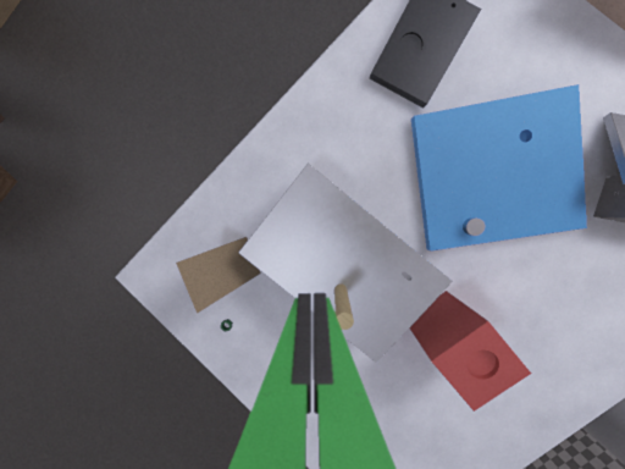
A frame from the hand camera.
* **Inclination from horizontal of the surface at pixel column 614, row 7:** 90 deg
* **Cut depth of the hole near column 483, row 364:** 0.5 cm
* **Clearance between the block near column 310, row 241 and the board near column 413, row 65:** 11.6 cm
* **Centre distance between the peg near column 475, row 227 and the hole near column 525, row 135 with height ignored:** 10.5 cm
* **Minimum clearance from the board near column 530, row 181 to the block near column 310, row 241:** 1.3 cm
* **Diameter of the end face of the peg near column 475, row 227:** 1.9 cm
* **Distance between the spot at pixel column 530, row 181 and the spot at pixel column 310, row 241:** 24.0 cm
